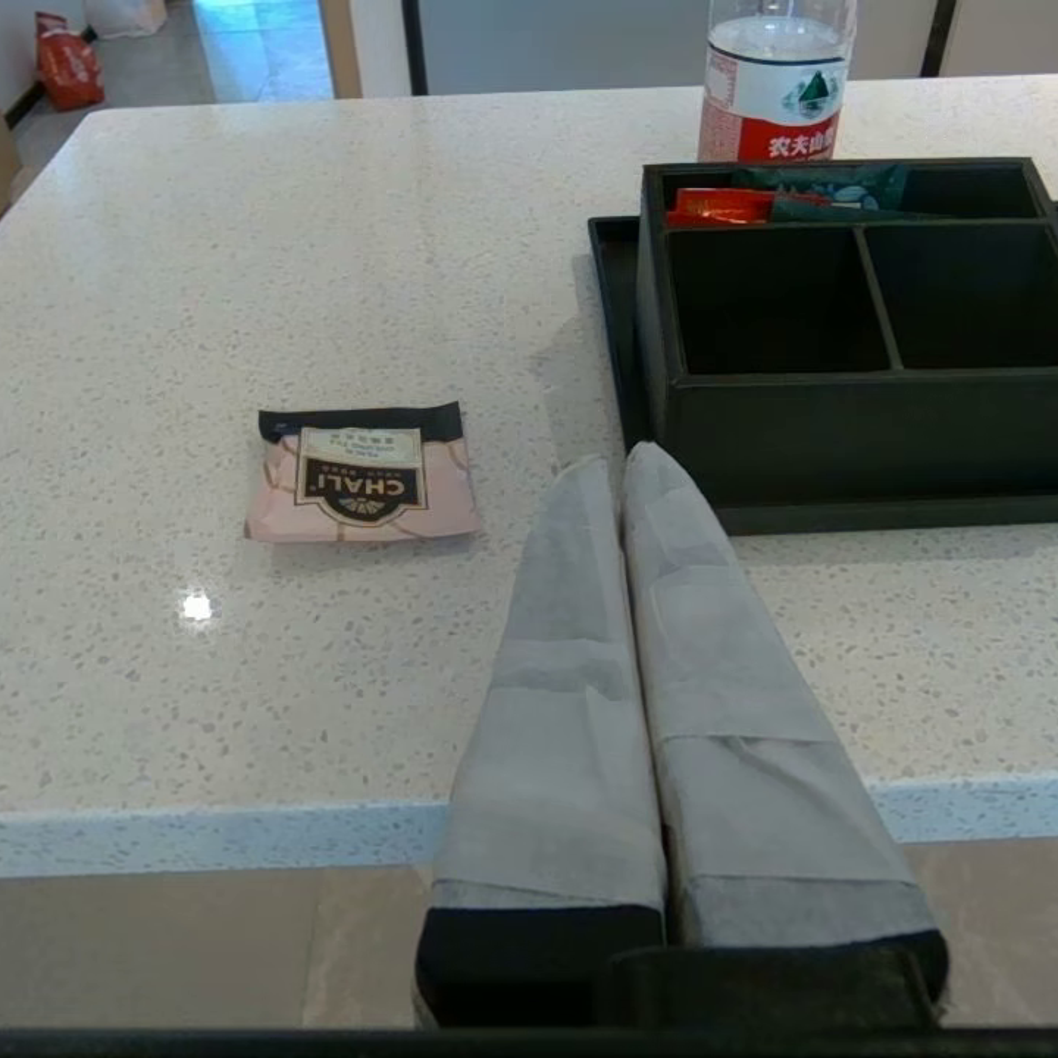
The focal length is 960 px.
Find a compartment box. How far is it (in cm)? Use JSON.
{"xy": [876, 354], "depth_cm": 35.2}
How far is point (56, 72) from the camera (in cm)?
330.3
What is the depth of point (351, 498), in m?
0.380
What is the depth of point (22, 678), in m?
0.334
